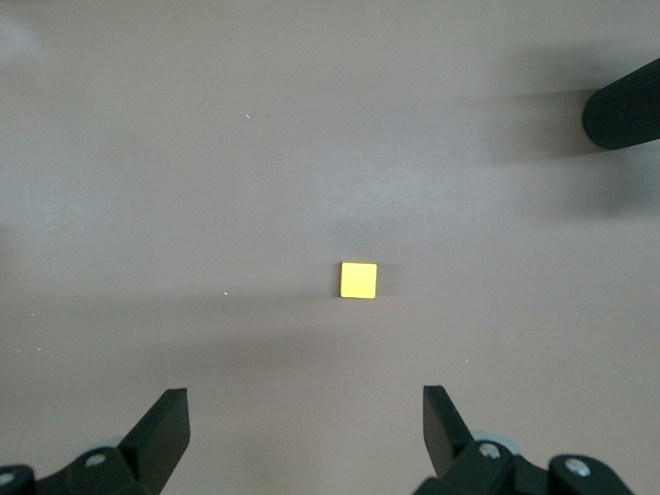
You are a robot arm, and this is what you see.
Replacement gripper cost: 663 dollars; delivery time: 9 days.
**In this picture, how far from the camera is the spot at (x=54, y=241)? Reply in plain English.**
The camera is separated from the spot at (x=54, y=241) by 61.8 cm.

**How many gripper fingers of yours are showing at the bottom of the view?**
Two of my gripper fingers are showing.

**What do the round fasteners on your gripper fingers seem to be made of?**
Shiny metal

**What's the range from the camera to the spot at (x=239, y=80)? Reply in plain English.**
The range from the camera to the spot at (x=239, y=80) is 60.4 cm.

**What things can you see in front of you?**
I can see a small yellow block and part of a black cylindrical object on a grey surface, along with my two black gripper fingers.

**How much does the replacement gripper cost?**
663 dollars

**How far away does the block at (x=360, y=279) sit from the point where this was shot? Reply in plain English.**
The camera sees the block at (x=360, y=279) at a depth of 57.1 cm.

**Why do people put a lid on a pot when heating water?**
A lid keeps the heat in, so the water boils faster.

